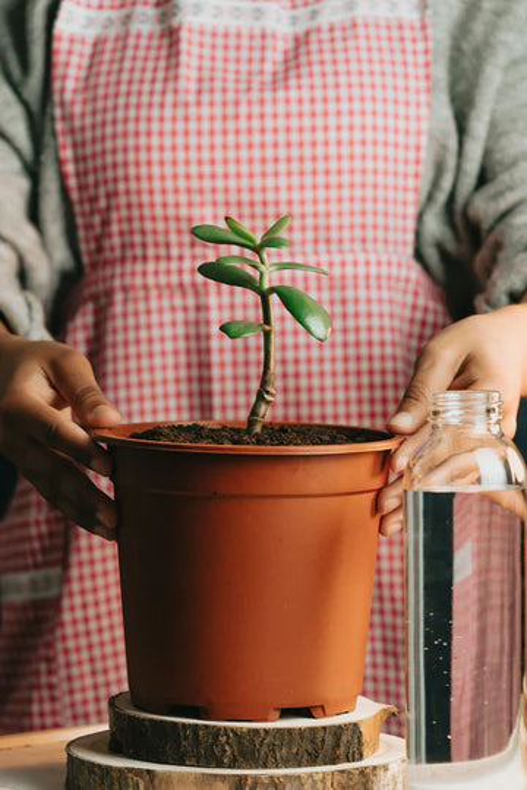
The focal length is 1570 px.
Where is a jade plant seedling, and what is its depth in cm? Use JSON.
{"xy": [265, 294], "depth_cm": 97.2}
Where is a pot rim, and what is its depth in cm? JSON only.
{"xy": [236, 449], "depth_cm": 90.1}
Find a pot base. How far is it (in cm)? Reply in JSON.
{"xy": [239, 713], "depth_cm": 93.8}
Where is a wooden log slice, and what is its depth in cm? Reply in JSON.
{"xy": [248, 738], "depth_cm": 92.6}
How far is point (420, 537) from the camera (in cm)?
89.8
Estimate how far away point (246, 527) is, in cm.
91.9
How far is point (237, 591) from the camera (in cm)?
92.5
